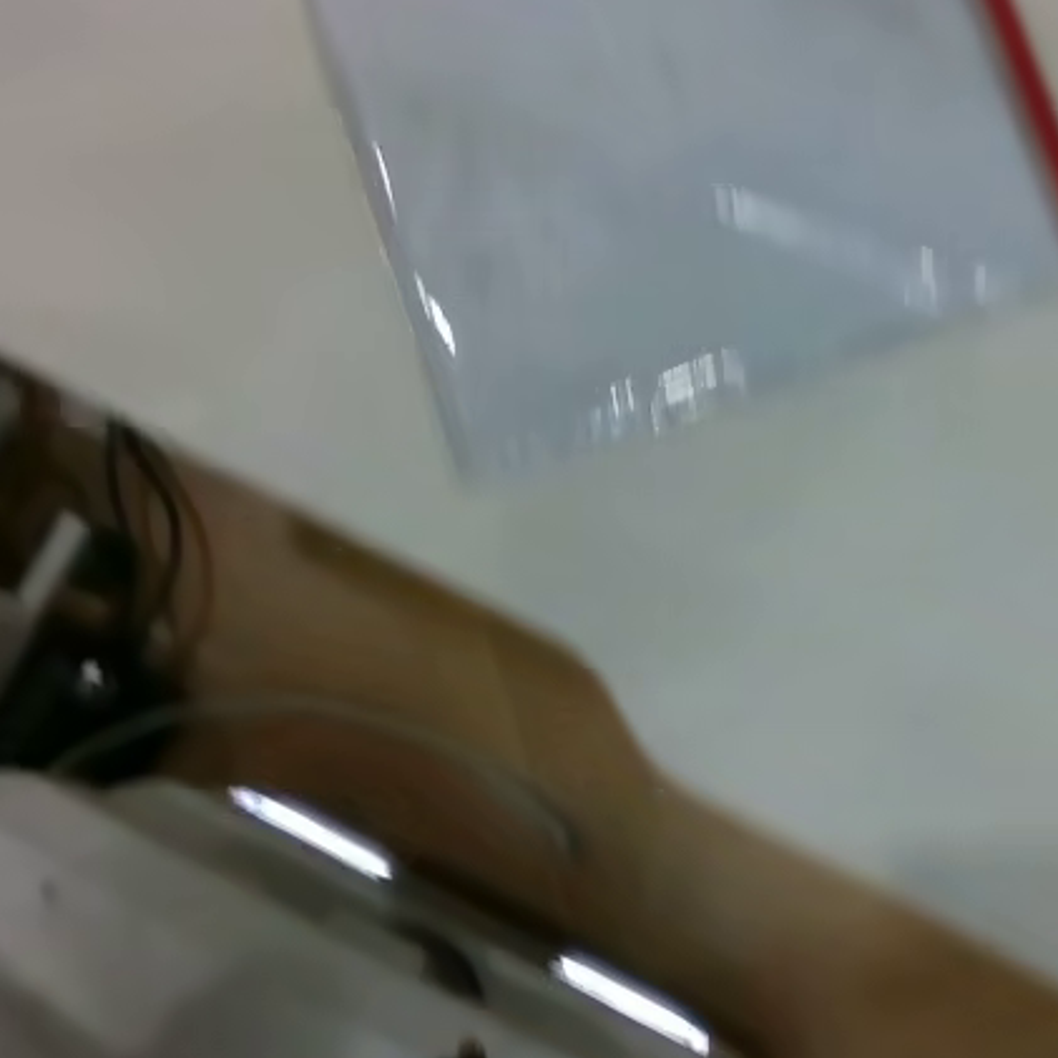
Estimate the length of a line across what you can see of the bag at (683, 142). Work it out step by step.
Actual size ≈ 23.3 cm
Edges: (384, 242), (1021, 31)
Size in pixels = √((1021 − 384)² + (242 − 31)²) = 671 px
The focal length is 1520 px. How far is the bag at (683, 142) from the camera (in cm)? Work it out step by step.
Distance from the camera = focal length × actual size ÷ size in pixels = 1520 × 23.3 ÷ 671 = 52.8 cm
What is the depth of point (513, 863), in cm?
137.4
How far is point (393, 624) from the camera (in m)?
1.42
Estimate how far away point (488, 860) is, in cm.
137.7
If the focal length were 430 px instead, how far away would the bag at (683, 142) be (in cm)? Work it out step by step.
Distance from the camera = focal length × actual size ÷ size in pixels = 430 × 23.3 ÷ 671 = 14.9 cm
